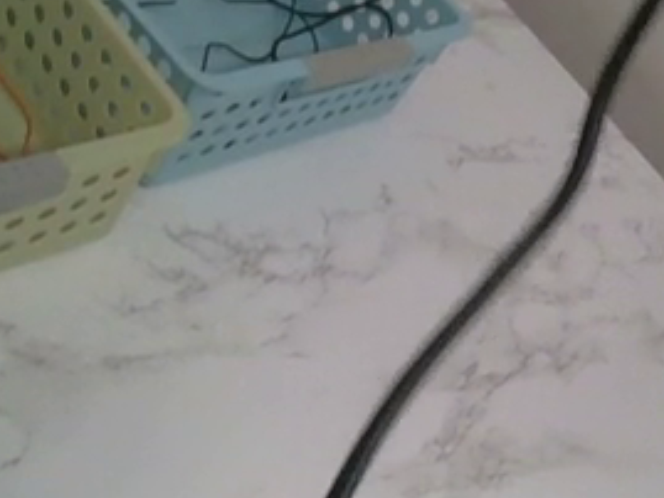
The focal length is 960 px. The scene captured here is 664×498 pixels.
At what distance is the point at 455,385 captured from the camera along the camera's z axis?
0.490 m

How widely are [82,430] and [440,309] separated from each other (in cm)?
20.9

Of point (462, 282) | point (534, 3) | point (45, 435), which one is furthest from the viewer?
point (534, 3)

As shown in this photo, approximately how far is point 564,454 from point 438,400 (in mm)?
76

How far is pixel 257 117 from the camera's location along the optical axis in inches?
19.05

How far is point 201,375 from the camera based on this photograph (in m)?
0.428

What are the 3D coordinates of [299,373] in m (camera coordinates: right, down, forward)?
(-0.014, 0.058, 0.453)

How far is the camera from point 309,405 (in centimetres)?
44.2

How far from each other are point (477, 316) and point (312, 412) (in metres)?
0.131

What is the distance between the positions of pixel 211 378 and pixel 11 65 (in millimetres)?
175

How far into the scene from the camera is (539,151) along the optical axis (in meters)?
0.668

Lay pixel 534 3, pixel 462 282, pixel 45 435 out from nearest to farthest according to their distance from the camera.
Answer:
pixel 45 435, pixel 462 282, pixel 534 3

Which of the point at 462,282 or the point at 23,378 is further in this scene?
the point at 462,282

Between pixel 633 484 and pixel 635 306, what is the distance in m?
0.140

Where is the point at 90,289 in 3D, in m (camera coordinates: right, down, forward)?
(-0.103, 0.018, 0.433)

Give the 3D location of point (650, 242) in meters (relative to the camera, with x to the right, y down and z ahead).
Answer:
(0.224, -0.005, 0.657)

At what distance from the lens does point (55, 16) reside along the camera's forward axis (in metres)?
0.440

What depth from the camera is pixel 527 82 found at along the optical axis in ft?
2.365

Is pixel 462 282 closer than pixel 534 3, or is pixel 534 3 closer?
pixel 462 282

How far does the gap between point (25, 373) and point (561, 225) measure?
360mm

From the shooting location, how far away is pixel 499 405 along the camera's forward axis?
495 millimetres

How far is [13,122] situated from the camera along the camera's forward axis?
18.32 inches
